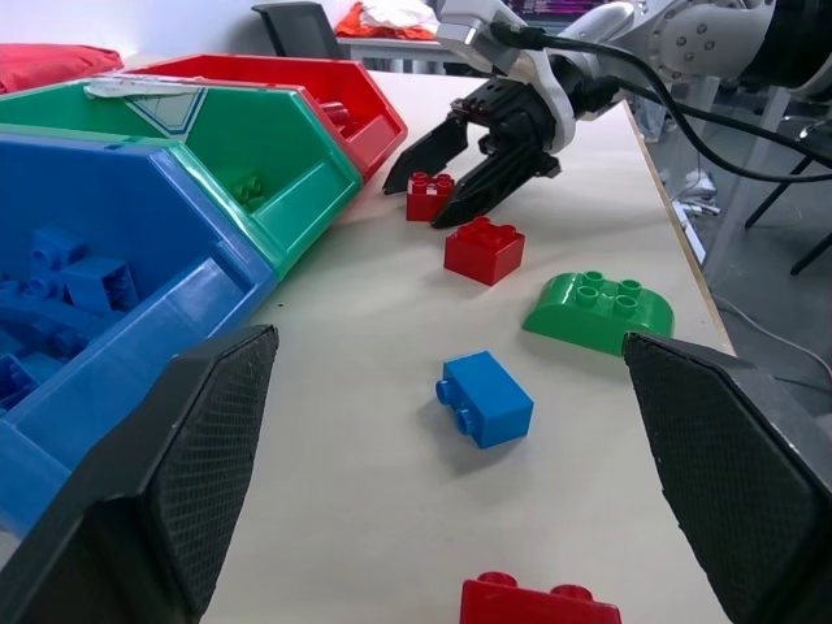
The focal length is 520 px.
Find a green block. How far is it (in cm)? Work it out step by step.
Location: (588, 311)
Opposite edges: (541, 295), (671, 330)
Size in pixels = √((671 - 541)² + (330 - 295)²) = 135 px
Real size ≈ 5.6 cm
Depth = focal length · real size / size in pixels = 520 · 5.6 / 135 = 21.6 cm
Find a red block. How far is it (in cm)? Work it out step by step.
Location: (484, 252)
Opposite edges: (448, 238), (521, 262)
Size in pixels = √((521 - 448)² + (262 - 238)²) = 77 px
Real size ≈ 4.2 cm
Depth = focal length · real size / size in pixels = 520 · 4.2 / 77 = 28.4 cm
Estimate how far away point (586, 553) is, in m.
0.143
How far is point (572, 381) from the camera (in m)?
0.207
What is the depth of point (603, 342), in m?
0.221
